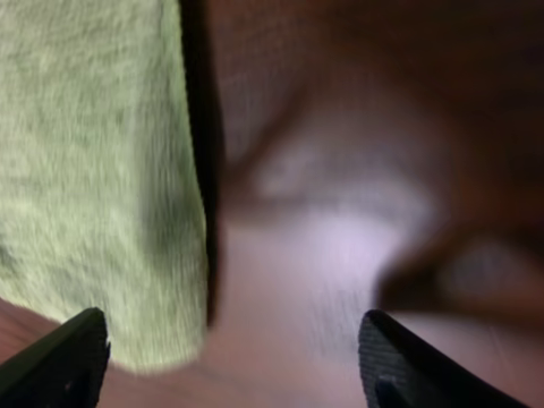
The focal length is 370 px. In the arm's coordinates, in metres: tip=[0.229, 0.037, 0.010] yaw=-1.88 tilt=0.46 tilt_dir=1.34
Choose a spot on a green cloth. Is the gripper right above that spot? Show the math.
Green cloth: pixel (35, 197)
Going straight down, the gripper lands at: (266, 279)
Error right in the image ≈ -0.106 m
Error up in the image ≈ 0.004 m
Image right, in the arm's axes = (cos(yaw), sin(yaw)) = (cos(-1.88), sin(-1.88)) = (-0.304, -0.953)
Image up, in the arm's axes = (-sin(yaw), cos(yaw)) = (0.953, -0.304)
Move = error right × image right + error up × image up = -0.106 × (-0.304, -0.953) + 0.004 × (0.953, -0.304) = (0.036, 0.100) m
New position = tip + move = (0.229, 0.037) + (0.036, 0.100) = (0.265, 0.137) m
Length of the move = √(0.036² + 0.100²) = 0.106 m
Lined up (within 0.02 m)? 0.106 ≥ 0.02, so no
